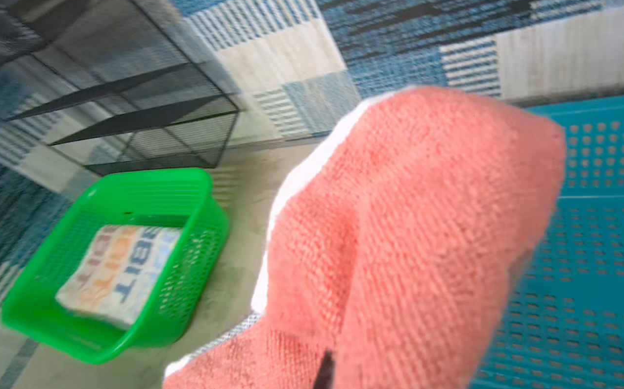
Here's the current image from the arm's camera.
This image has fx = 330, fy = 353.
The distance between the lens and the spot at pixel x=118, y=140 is 85.5 centimeters.
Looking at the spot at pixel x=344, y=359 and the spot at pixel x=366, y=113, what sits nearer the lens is the spot at pixel x=344, y=359.
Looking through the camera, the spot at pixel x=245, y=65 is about 55.8 centimeters away.
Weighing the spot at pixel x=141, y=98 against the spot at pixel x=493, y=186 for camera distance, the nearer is the spot at pixel x=493, y=186.
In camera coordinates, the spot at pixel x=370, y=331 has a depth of 6.2 centimeters.
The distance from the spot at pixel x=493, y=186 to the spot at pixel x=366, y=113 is 3.9 centimeters.
